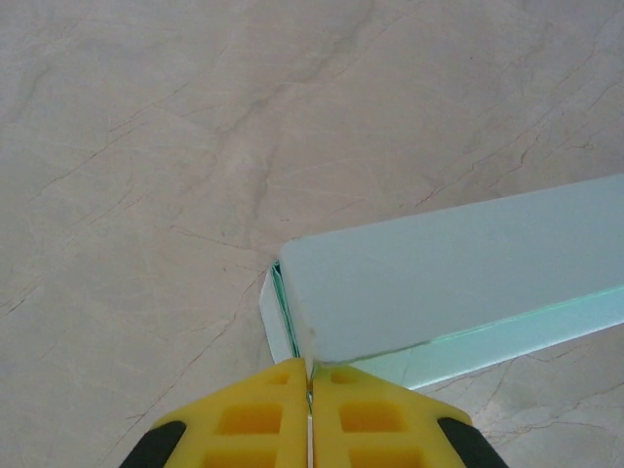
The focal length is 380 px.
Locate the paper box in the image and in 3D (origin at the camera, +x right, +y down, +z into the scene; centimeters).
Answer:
[458, 263], at (3.8, 0.7, 9.6)

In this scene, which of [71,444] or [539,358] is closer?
[71,444]

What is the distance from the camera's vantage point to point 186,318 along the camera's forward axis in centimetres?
19.0

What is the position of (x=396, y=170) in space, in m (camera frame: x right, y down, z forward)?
(0.054, -0.039, 0.231)

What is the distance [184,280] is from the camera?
196 mm

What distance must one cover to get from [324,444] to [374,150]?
7.82 inches

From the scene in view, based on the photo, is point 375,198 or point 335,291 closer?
point 335,291

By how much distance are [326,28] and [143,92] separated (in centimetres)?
12.7

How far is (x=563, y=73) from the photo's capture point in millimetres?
273

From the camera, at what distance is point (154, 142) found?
21.6 centimetres

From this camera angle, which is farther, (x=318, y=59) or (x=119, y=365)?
(x=318, y=59)

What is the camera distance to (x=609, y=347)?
8.46 inches

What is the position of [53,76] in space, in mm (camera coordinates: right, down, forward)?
(-147, -92, 220)

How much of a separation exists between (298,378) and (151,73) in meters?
0.217

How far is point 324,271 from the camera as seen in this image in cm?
9.4

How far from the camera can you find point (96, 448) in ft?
0.554

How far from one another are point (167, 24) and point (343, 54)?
0.114 m

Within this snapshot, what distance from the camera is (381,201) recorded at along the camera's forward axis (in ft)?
0.734
